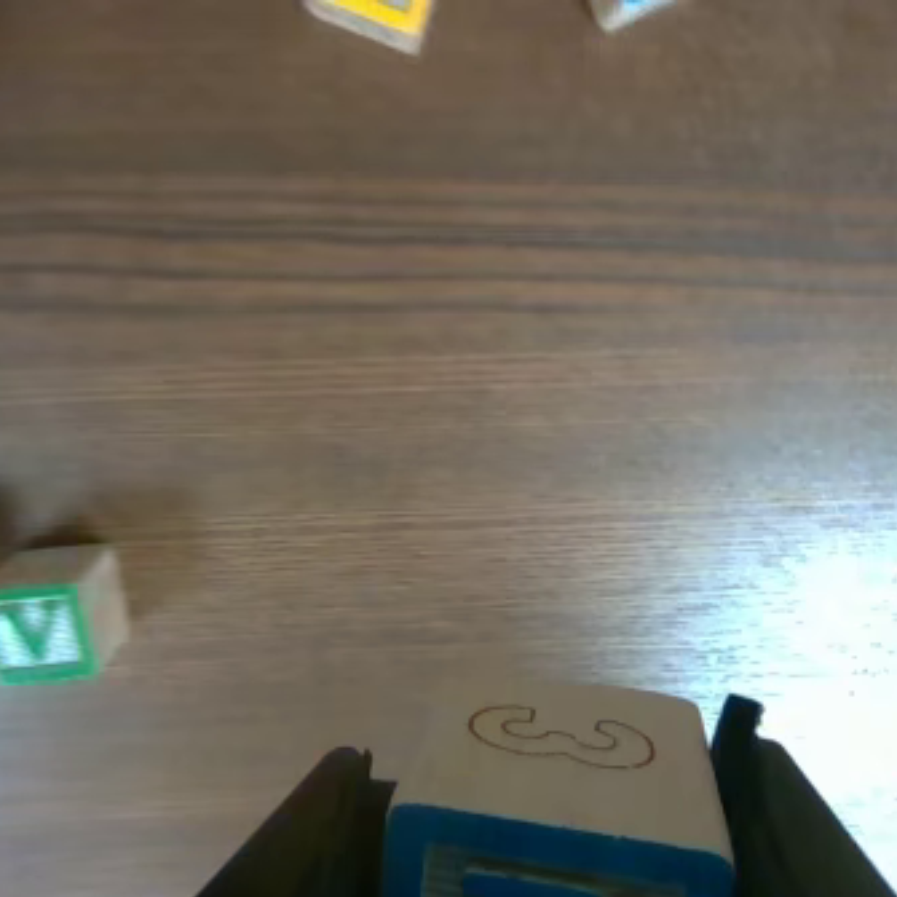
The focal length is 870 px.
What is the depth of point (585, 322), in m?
0.266
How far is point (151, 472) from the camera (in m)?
0.266
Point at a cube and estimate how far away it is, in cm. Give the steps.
Pixel: (555, 855)
Opposite edges: (386, 823), (724, 823)
Apparent span = 724 - 386 = 338 px
True span ≈ 2.8 cm
Depth = focal length · true span / apparent span = 870 · 2.8 / 338 = 7.2 cm
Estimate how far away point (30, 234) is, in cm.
24.3
